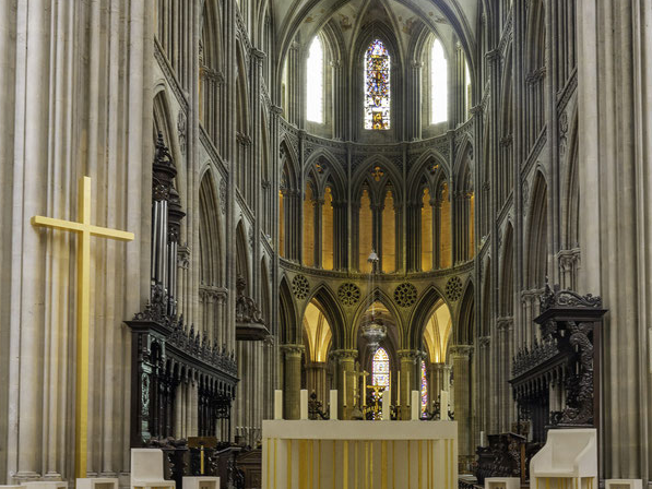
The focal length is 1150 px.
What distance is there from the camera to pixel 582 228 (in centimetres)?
1786

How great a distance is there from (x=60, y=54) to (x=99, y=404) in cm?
512

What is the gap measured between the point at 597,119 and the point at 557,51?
21.9 ft

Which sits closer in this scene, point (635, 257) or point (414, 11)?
point (635, 257)

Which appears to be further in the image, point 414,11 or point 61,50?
point 414,11

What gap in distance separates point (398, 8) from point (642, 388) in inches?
1290

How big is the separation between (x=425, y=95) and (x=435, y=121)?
1217 mm

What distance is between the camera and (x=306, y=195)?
150 ft

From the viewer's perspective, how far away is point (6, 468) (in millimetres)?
15095

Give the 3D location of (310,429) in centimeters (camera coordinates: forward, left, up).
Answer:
(964, 13, -156)

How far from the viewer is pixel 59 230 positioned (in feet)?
51.6

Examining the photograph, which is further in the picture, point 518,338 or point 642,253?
point 518,338

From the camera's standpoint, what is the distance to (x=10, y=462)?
15.0 m

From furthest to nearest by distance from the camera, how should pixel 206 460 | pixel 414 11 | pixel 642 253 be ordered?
pixel 414 11 > pixel 206 460 > pixel 642 253

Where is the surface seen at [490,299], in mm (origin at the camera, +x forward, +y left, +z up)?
(35179, -5072, -1696)

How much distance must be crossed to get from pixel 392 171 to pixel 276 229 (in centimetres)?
731

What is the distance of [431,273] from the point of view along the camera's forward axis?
45600 mm

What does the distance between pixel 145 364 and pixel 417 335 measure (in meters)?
28.7

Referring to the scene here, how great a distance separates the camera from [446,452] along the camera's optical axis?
9884 millimetres

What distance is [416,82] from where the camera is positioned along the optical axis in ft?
155

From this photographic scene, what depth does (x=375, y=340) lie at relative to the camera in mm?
38622

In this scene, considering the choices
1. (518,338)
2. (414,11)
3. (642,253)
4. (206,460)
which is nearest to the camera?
(642,253)

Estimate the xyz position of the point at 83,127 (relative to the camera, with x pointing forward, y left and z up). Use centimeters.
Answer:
(1699, 358, 173)
